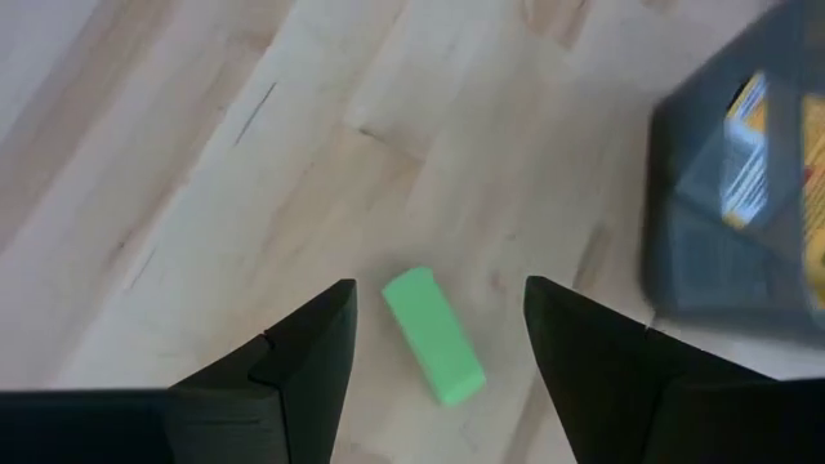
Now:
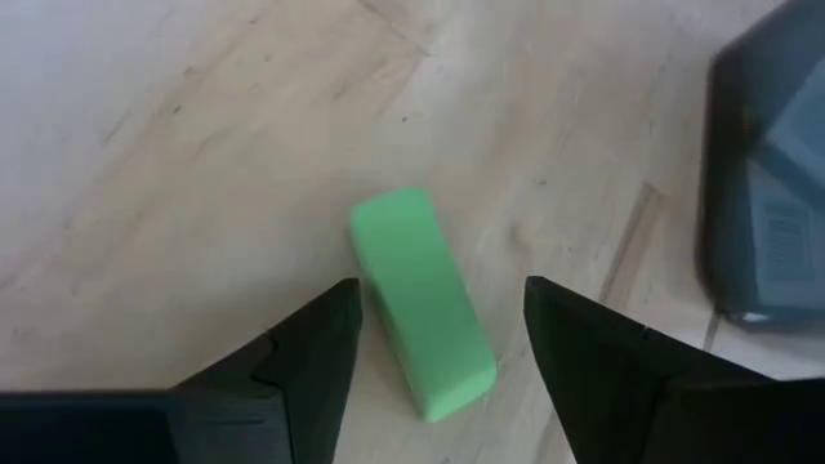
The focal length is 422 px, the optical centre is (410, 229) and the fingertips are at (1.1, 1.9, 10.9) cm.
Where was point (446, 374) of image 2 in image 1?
[451, 376]
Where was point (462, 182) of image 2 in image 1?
[456, 251]
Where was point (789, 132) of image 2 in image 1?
[697, 179]
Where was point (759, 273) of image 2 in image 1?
[683, 286]
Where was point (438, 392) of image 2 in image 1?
[448, 387]
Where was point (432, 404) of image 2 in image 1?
[446, 395]
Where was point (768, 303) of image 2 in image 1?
[689, 306]
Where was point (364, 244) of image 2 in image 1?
[395, 309]
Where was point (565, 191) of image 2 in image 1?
[531, 240]
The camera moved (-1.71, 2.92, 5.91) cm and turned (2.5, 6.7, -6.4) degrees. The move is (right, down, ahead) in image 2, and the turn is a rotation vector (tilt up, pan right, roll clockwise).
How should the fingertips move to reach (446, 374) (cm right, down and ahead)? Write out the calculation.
Match in image 1: (451, 376)
Lens distortion: small
Corrected for the turn = (451, 376) rotated by (-2.5, -6.7, 6.4) degrees = (384, 398)
Shift in x = 384 - 446 = -62 px
Pixels from centre = 384 - 410 = -26 px
Depth = (focal length · move right - pixels from centre · move ahead) / shift = (422 · (-1.71) - (-26) · 5.91) / (-62) = (-721.62 - (-153.66)) / (-62) = -567.96 / (-62) = 9.2 cm
Right of the camera = (x - centre x) · depth / focal length = (446 - 410) · 9.2 / 422 = 0.8 cm
Down from the camera = (y - centre y) · depth / focal length = (374 - 229) · 9.2 / 422 = 3.2 cm
Offset = (right, down, depth) - fingertips = (0.8, 3.2, 9.2) - (1.1, 1.9, 10.9) = (-0.3, 1.3, -1.7) cm
Between the fingers? yes
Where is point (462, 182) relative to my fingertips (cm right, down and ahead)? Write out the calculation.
Match in image 1: (456, 251)
Lens distortion: small
Corrected for the turn = (456, 251) rotated by (-2.5, -6.7, 6.4) degrees = (403, 272)
Shift in y = 272 - 182 = 90 px
Pixels from centre = 272 - 229 = 43 px
Depth = (focal length · move down - pixels from centre · move ahead) / shift = (422 · 2.92 - 43 · 5.91) / 90 = (1232.24 - 254.13) / 90 = 978.11 / 90 = 10.9 cm
Right of the camera = (x - centre x) · depth / focal length = (462 - 410) · 10.9 / 422 = 1.3 cm
Down from the camera = (y - centre y) · depth / focal length = (182 - 229) · 10.9 / 422 = -1.2 cm
Offset = (right, down, depth) - fingertips = (1.3, -1.2, 10.9) - (1.1, 1.9, 10.9) = (0.2, -3.1, 0.0) cm
Between the fingers? no
